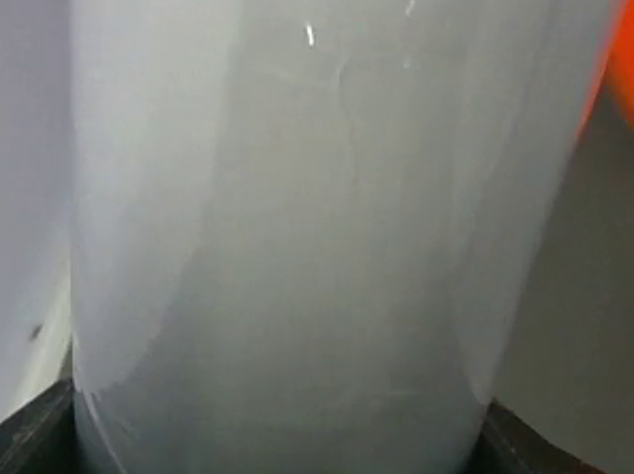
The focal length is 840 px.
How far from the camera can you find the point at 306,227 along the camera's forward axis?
0.262ft

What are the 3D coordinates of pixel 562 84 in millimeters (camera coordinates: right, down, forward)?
(24, -15, 84)

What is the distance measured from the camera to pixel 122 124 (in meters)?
0.08

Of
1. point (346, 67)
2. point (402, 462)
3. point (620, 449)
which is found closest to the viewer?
point (346, 67)

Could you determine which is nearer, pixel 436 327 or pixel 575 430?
pixel 436 327

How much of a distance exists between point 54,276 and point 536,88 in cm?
36.6

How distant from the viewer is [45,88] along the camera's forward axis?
1.251 feet

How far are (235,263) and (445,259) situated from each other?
0.069ft

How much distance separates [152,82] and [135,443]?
4.3cm

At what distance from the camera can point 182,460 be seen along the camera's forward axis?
0.09 meters

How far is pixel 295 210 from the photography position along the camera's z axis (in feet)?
0.26

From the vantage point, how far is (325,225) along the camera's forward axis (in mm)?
80

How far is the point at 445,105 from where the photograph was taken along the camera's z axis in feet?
0.25

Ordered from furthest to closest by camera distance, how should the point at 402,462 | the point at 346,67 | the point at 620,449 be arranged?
the point at 620,449 > the point at 402,462 > the point at 346,67

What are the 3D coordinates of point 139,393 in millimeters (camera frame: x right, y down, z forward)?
(-20, 18, 93)

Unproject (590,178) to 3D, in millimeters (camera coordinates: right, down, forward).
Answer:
(91, -19, 287)

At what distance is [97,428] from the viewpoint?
10.3 centimetres

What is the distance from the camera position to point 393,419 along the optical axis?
3.61 inches

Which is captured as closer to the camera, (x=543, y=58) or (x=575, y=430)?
(x=543, y=58)

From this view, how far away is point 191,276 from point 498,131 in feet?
0.11

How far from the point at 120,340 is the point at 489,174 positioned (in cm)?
4.4

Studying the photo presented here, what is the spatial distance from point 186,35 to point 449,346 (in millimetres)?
43

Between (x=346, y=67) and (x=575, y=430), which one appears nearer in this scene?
(x=346, y=67)
